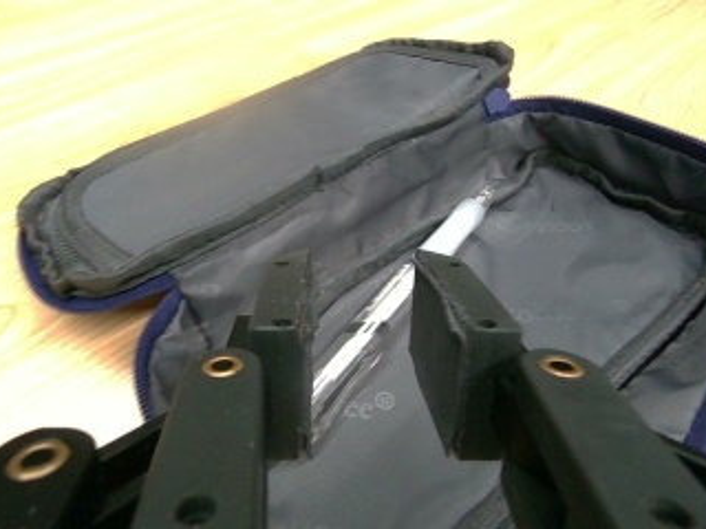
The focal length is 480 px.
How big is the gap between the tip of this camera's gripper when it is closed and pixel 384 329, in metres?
0.06

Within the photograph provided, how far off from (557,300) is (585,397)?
5.14 inches

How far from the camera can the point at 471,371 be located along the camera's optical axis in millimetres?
77

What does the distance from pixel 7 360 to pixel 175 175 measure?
0.09m

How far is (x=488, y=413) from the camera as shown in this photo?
7.9 centimetres

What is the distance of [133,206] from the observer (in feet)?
0.58

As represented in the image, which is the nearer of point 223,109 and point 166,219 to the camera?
point 166,219

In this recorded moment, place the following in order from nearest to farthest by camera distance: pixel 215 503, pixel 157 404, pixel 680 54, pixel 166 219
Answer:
1. pixel 215 503
2. pixel 157 404
3. pixel 166 219
4. pixel 680 54

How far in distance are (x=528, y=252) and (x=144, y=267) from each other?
0.15m

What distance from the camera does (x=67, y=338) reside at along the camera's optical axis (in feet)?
0.55

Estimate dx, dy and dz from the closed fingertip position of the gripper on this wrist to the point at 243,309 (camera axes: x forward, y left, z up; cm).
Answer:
(5.2, 3.9, -0.8)

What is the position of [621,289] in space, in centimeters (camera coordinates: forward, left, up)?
(18.7, -10.0, -1.0)

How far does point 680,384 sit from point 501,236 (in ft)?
0.28

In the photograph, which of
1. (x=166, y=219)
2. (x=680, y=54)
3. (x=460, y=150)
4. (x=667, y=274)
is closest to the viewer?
(x=166, y=219)

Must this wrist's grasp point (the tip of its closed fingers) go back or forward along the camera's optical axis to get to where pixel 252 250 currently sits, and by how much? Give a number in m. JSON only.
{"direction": "forward", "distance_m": 0.049}

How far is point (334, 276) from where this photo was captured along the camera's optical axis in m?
0.18

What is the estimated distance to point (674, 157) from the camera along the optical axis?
0.20m

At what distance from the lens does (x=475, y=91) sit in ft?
0.68

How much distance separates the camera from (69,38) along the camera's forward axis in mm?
277

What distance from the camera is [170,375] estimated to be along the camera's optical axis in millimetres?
142

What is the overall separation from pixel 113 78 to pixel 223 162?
0.403 ft

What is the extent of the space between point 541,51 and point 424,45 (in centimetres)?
10.4

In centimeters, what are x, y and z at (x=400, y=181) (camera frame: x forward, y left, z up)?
(19.7, -1.9, 3.4)

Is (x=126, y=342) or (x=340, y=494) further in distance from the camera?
(x=126, y=342)

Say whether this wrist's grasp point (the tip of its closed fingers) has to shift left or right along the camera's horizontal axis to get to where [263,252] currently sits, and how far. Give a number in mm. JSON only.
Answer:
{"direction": "left", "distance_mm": 32}

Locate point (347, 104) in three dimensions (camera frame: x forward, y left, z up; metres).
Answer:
(0.216, 0.003, 0.072)

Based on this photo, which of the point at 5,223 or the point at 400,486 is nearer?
the point at 400,486
